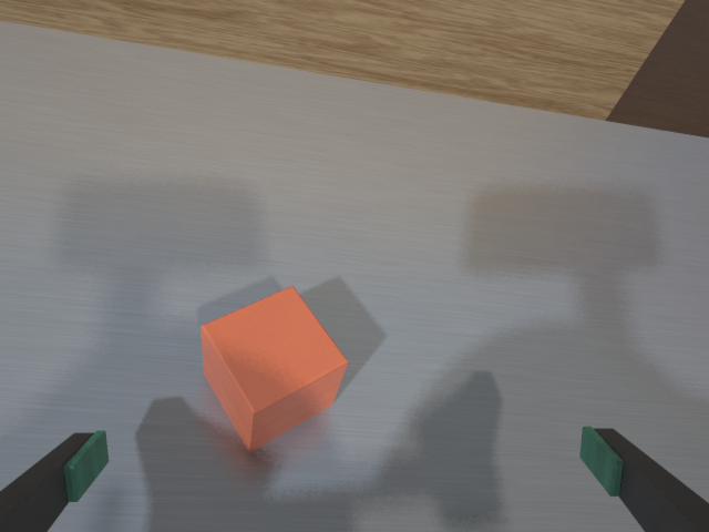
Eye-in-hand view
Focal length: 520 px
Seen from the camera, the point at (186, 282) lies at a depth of 7 inches.
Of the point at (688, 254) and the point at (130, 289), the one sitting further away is the point at (688, 254).
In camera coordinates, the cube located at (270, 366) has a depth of 5 inches.
